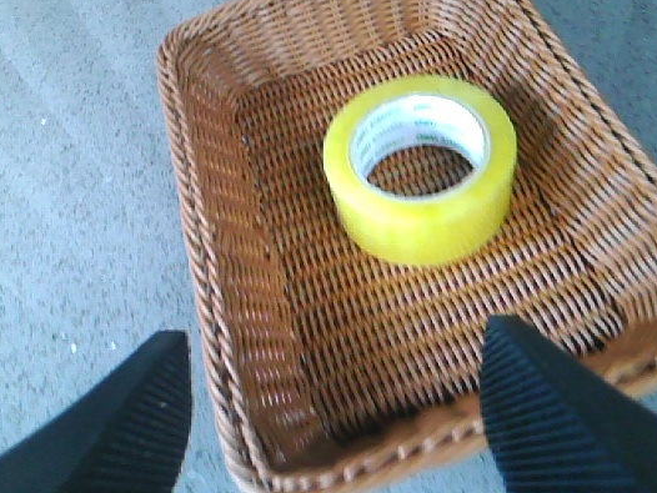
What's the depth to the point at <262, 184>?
41.3 cm.

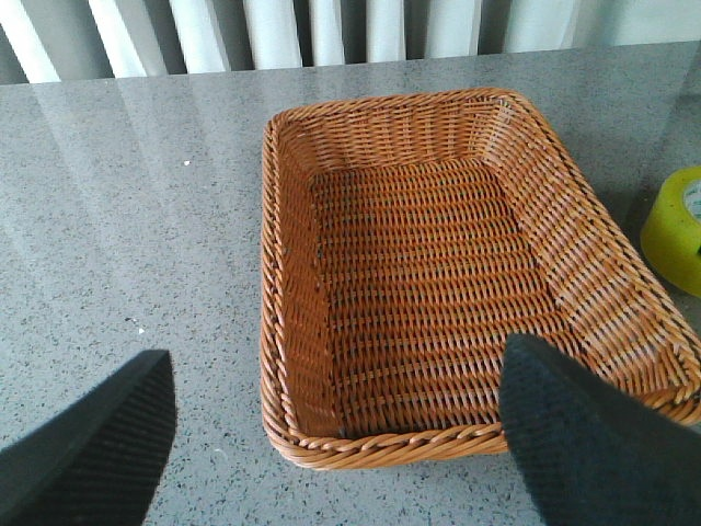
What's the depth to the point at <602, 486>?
7.4 cm.

